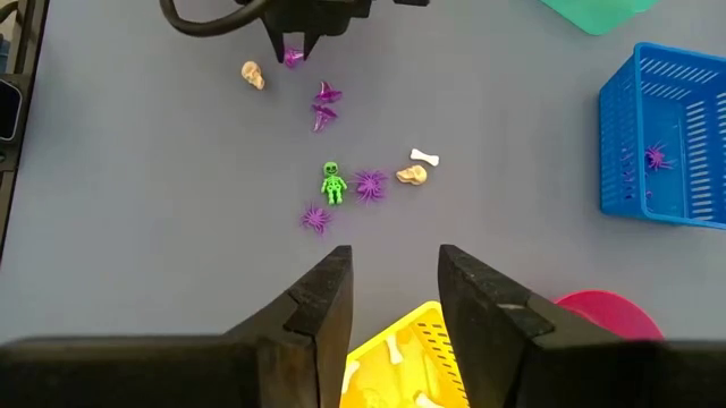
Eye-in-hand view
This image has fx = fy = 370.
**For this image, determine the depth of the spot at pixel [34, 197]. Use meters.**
It's about 0.279 metres away.

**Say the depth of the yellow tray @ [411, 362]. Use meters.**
0.290 metres from the camera.

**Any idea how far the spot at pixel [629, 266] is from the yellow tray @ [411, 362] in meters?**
Approximately 0.216 metres.

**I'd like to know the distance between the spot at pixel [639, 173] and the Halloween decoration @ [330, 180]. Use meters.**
Approximately 0.245 metres.

